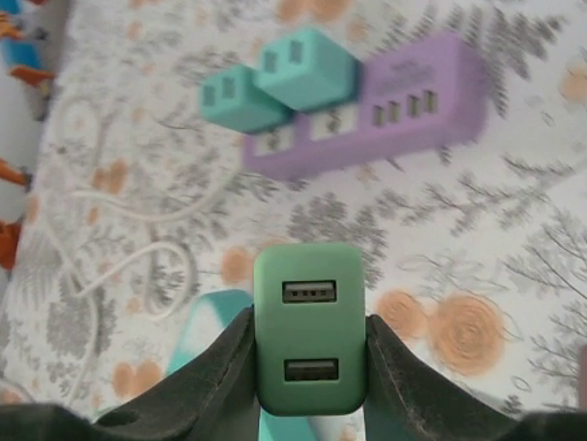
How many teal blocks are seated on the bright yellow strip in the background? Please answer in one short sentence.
The strip is purple rather than yellow, and two teal blocks are seated on it.
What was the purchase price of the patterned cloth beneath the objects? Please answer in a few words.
Cannot be determined from the photo.
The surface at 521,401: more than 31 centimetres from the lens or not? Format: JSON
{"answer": false}
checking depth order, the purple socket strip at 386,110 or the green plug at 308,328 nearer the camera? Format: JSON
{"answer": "green plug"}
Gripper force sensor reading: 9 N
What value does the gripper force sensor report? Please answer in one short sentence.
The gripper force sensor reports 9 N.
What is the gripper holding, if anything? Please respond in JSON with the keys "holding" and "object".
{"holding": true, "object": "green block with two dark rectangular slots"}
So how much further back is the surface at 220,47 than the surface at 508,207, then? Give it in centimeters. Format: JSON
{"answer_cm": 20.7}
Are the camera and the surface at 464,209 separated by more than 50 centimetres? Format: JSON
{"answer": false}
